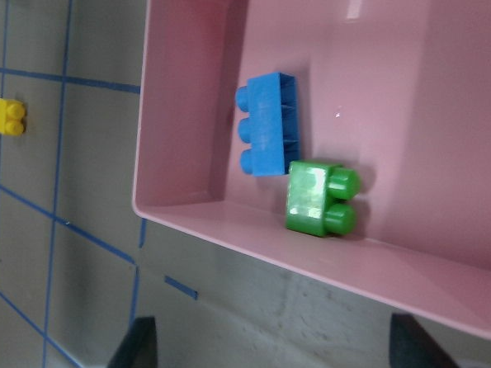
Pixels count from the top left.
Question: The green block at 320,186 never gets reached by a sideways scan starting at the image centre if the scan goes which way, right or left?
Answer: Left

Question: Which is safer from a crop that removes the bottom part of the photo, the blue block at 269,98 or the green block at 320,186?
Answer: The blue block

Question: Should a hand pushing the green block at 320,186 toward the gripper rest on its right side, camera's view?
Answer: Yes

